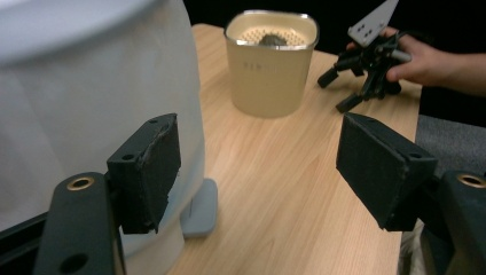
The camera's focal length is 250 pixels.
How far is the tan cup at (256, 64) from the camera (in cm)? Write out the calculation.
Physical size: about 12.4 cm
Endpoints: (228, 64), (308, 64)
Size in the image = 308 - 228 = 80 px
Depth = focal length * physical size / size in the image = 250 * 12.4 / 80 = 38.8 cm
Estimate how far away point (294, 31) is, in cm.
42.9
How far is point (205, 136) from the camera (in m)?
0.397
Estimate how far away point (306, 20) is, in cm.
41.1
